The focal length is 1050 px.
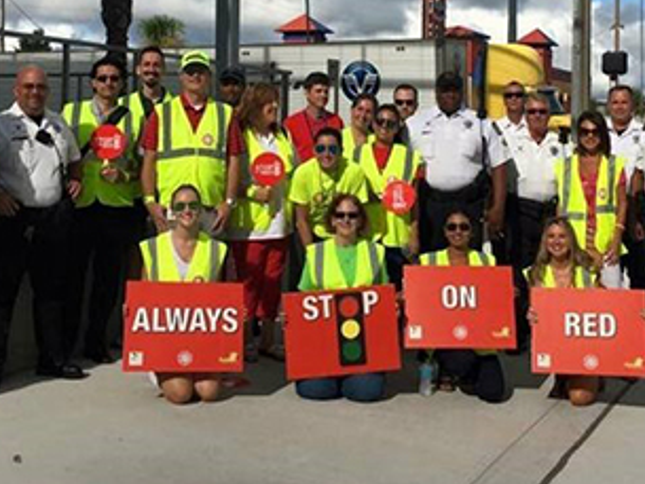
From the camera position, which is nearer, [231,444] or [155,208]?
[231,444]

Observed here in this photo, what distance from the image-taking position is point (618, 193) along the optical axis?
265 inches

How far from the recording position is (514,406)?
6045 millimetres

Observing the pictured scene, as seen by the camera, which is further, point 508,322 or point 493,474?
point 508,322

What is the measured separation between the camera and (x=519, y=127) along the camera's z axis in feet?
25.3

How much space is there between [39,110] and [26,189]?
46 centimetres

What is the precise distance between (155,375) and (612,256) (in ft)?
9.66

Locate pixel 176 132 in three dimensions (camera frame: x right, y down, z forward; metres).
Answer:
(-0.88, -0.66, 6.35)

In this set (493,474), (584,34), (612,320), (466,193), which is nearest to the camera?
(493,474)

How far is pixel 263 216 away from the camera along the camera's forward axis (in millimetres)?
6792

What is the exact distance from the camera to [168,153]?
634cm

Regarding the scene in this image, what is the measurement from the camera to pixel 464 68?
69.1 ft

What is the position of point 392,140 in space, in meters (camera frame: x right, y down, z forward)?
(0.45, -0.66, 6.82)

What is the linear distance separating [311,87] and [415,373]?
6.96 feet

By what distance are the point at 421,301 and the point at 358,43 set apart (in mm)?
16259

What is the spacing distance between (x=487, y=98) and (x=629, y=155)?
1384 cm

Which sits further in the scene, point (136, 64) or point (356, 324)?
point (136, 64)

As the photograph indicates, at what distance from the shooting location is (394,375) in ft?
22.3

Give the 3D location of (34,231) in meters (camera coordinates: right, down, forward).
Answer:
(-1.67, -0.06, 6.15)

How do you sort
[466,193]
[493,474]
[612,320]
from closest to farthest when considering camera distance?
[493,474] < [612,320] < [466,193]

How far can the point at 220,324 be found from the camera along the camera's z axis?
593 centimetres

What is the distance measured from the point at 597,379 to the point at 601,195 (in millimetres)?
1241

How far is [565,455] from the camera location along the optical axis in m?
5.13
